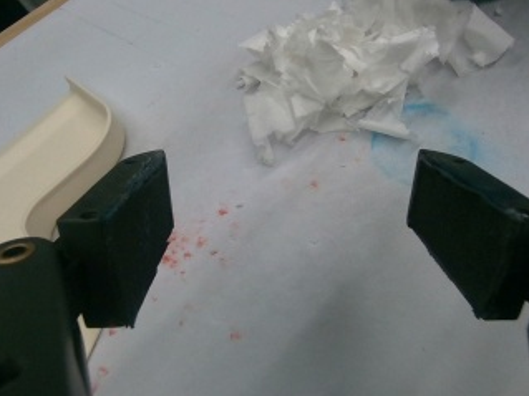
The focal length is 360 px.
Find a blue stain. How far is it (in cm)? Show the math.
Pixel: (441, 133)
Edge pixels: (372, 153), (466, 126)
Apparent span = sqrt((466 - 372)^2 + (153 - 126)^2) = 98 px
Actual span: about 4.4 cm
Depth = focal length * actual span / apparent span = 360 * 4.4 / 98 = 16.2 cm
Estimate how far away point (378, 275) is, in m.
0.138
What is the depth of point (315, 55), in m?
0.181
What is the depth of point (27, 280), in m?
0.065
